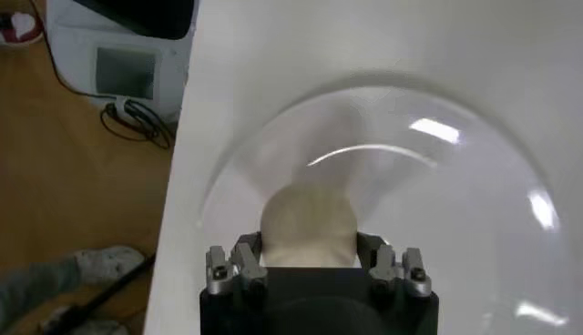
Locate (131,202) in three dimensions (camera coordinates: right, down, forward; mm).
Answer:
(-585, 113, 1077)

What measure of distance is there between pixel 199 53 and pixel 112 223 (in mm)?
1014

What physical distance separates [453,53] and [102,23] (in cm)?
91.0

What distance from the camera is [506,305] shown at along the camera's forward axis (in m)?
0.27

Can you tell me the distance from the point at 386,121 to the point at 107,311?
48.81 inches

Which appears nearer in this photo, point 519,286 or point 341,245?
point 341,245

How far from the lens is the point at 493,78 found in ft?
0.91

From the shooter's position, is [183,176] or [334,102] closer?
[334,102]

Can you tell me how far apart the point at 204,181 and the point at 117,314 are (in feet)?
3.54

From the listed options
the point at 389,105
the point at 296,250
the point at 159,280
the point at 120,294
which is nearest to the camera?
the point at 296,250

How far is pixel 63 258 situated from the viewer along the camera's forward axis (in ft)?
3.36

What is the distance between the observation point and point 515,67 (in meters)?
0.28

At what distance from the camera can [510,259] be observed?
0.890 ft

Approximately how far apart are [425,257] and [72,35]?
1.02 meters

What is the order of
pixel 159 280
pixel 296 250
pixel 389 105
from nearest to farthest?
pixel 296 250
pixel 389 105
pixel 159 280

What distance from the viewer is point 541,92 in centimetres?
27.6

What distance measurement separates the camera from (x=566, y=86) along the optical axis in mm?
275

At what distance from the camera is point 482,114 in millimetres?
278

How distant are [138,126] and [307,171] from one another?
82.1 cm

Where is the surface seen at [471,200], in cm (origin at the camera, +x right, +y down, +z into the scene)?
(16.0, 2.7, 27.2)

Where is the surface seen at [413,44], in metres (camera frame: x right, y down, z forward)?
(0.112, -0.120, 0.284)

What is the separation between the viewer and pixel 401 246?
11.00 inches
